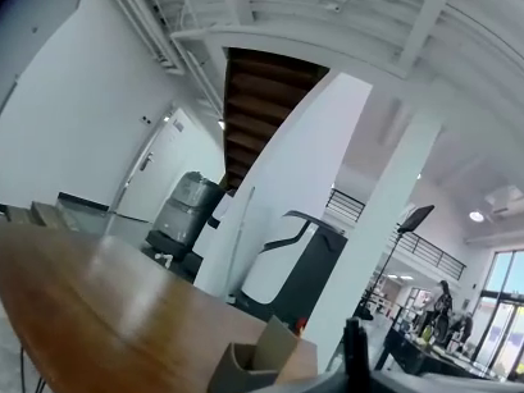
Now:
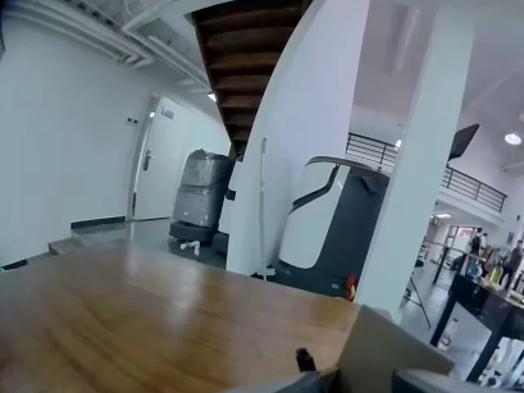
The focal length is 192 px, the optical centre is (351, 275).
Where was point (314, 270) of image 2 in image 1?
[270, 307]
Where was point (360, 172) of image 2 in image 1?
[326, 231]
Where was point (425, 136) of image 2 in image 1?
[377, 215]
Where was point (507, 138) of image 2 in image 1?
[472, 215]
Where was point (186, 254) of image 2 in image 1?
[159, 263]
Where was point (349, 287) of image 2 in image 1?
[298, 327]
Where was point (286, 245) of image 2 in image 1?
[250, 279]
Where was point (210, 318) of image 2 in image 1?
[185, 317]
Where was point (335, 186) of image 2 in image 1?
[302, 239]
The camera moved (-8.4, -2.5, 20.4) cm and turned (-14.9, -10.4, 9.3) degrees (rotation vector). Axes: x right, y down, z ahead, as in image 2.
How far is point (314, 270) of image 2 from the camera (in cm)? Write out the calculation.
Match in image 1: (270, 307)
Lens distortion: small
Without the rotation = (270, 307) rotated by (14.9, 10.4, -9.3) degrees = (311, 266)
Disparity in y = 266 - 270 = -4 px, too small to triangulate
Depth ~ 133.9 cm
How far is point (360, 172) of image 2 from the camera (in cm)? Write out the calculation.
Match in image 1: (326, 231)
Lens distortion: too large to triangulate
Depth ~ 120.1 cm
